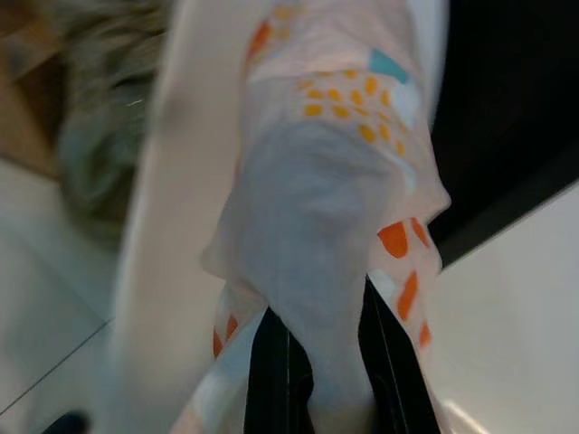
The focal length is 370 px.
<question>The pillow at column 316, row 225 — depth (centimetres)?</question>
<answer>As far as I can tell, the pillow at column 316, row 225 is 7.9 cm from the camera.</answer>
<question>I need to know which is nearer the camera, point column 302, row 417 or point column 72, row 244.</question>
<answer>Comparing point column 302, row 417 with point column 72, row 244, the nearer to the camera is point column 302, row 417.</answer>
<question>Between point column 72, row 244 and the pillow at column 316, row 225, what's the distance (centimetres)?</question>
<answer>The distance of point column 72, row 244 from the pillow at column 316, row 225 is about 99.7 cm.</answer>
<question>In this image, is point column 398, row 287 over 10 cm away from the camera?</question>
<answer>yes</answer>
<question>Tell me the distance from the camera to point column 355, row 370. (Unit: centimetres)</question>
<answer>The camera is separated from point column 355, row 370 by 6.9 cm.</answer>
<question>From this vantage point, how far off is point column 45, row 274 (centimetres)?</question>
<answer>From the viewpoint of this photo, point column 45, row 274 is 85.4 cm away.</answer>
<question>How far off is point column 256, row 420 from whoever took this picture (centimetres)?</question>
<answer>Along the camera's viewing axis, point column 256, row 420 is 6.3 cm out.</answer>
